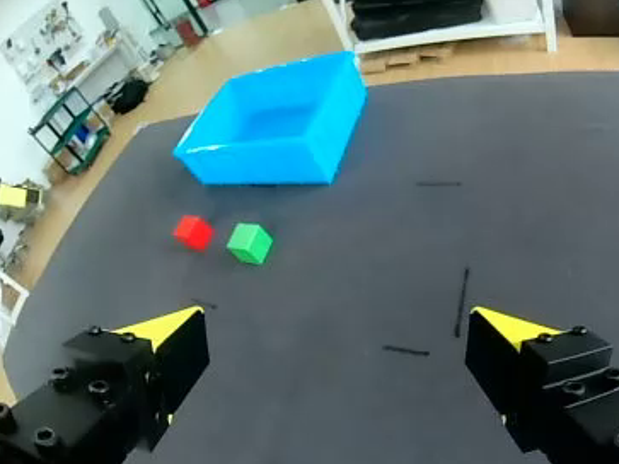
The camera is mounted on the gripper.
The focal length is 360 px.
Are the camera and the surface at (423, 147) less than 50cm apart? Yes.
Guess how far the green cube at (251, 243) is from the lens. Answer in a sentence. It's 36.1cm away.
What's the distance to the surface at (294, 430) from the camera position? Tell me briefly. Approximately 25.8cm.
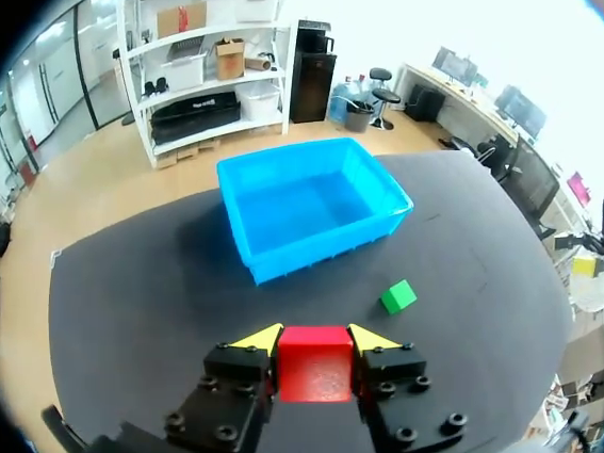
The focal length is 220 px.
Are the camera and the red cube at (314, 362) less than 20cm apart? Yes.
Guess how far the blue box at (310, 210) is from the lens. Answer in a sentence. It's 34.1cm away.
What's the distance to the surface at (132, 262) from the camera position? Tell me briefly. Approximately 26.5cm.
